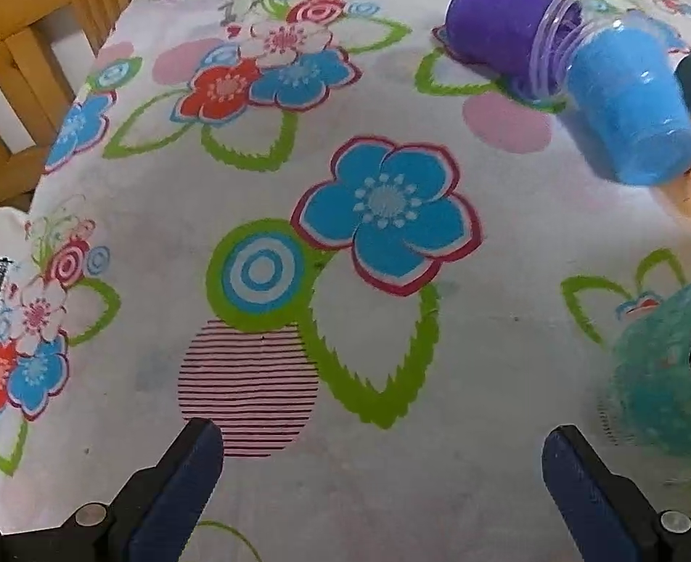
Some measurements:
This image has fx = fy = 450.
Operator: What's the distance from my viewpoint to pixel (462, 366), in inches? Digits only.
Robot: 6.6
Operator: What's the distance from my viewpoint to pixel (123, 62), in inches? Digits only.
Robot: 12.3
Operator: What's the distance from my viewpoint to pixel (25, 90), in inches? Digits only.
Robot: 18.3
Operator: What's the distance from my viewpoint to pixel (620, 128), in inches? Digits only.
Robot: 7.3
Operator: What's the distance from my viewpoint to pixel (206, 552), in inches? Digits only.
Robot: 5.3
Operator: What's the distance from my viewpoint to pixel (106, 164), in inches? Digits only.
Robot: 9.6
